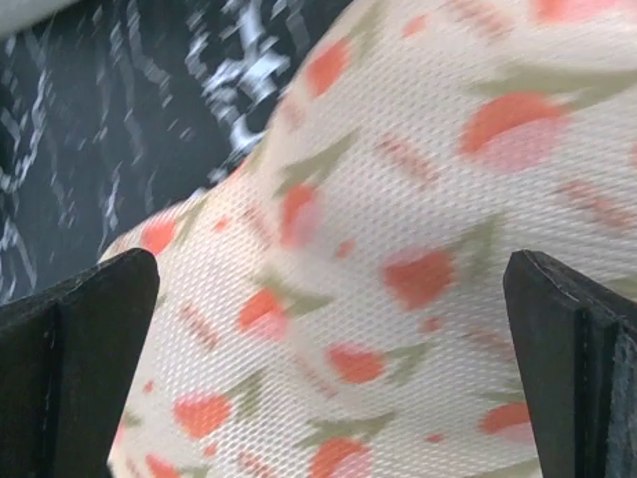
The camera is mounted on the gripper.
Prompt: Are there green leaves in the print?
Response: Yes, the print includes green leaves.

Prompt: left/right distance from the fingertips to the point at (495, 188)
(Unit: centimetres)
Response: right 4.7

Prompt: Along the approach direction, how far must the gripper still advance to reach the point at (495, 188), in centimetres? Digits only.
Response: 2.8

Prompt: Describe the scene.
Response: A pale, textured fabric-like item printed with red and pink tulip-like flowers and green leaves fills most of the view. It lies over a dark surface with white marble-like streaks. Two black gripper fingers show at the left and right edges.

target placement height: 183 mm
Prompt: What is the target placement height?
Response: 183 mm

